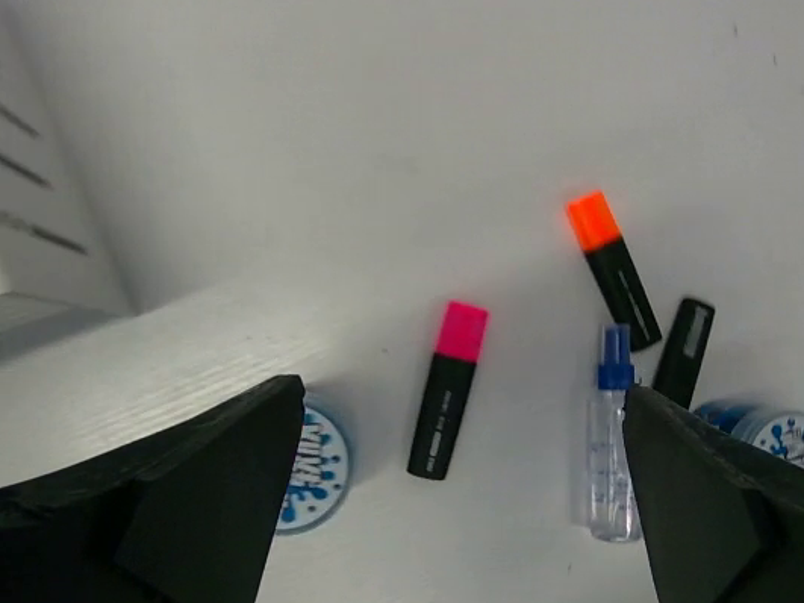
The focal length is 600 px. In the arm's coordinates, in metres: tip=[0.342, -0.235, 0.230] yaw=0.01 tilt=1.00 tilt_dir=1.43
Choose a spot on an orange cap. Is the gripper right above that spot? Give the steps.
Orange cap: at (592, 220)
Spot straight below the gripper: (394, 391)
Gap right in the image ≈ 0.118 m
Gap up in the image ≈ 0.108 m
Image right, in the arm's axes = (cos(yaw), sin(yaw)) = (cos(0.01), sin(0.01)) = (1.000, 0.010)
Image up, in the arm's axes = (-sin(yaw), cos(yaw)) = (-0.010, 1.000)
Move = gap right × image right + gap up × image up = 0.118 × (1.000, 0.010) + 0.108 × (-0.010, 1.000) = (0.117, 0.109) m
Goal = tip + move = (0.342, -0.235) + (0.117, 0.109) = (0.459, -0.126) m
Distance to move = √(0.117² + 0.109²) = 0.160 m
Lined up (within 0.02 m)? 0.160 ≥ 0.02, so no
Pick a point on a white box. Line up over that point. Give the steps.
White box: at (53, 262)
Spot straight below the gripper: (394, 391)
Gap right in the image ≈ -0.155 m
Gap up in the image ≈ 0.056 m
Image right, in the arm's axes = (cos(yaw), sin(yaw)) = (cos(0.01), sin(0.01)) = (1.000, 0.010)
Image up, in the arm's axes = (-sin(yaw), cos(yaw)) = (-0.010, 1.000)
Move = gap right × image right + gap up × image up = -0.155 × (1.000, 0.010) + 0.056 × (-0.010, 1.000) = (-0.156, 0.054) m
Goal = tip + move = (0.342, -0.235) + (-0.156, 0.054) = (0.186, -0.181) m
Distance to move = √((-0.156)² + 0.054²) = 0.165 m
Already lined up (within 0.02 m)? 0.165 ≥ 0.02, so no
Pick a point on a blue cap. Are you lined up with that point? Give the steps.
Blue cap: at (615, 371)
Spot straight below the gripper: (394, 391)
Gap right in the image ≈ 0.131 m
Gap up in the image ≈ 0.014 m
Image right, in the arm's axes = (cos(yaw), sin(yaw)) = (cos(0.01), sin(0.01)) = (1.000, 0.010)
Image up, in the arm's axes = (-sin(yaw), cos(yaw)) = (-0.010, 1.000)
Move = gap right × image right + gap up × image up = 0.131 × (1.000, 0.010) + 0.014 × (-0.010, 1.000) = (0.131, 0.015) m
Goal = tip + move = (0.342, -0.235) + (0.131, 0.015) = (0.473, -0.220) m
Distance to move = √(0.131² + 0.015²) = 0.132 m
Lined up (within 0.02 m)? 0.132 ≥ 0.02, so no
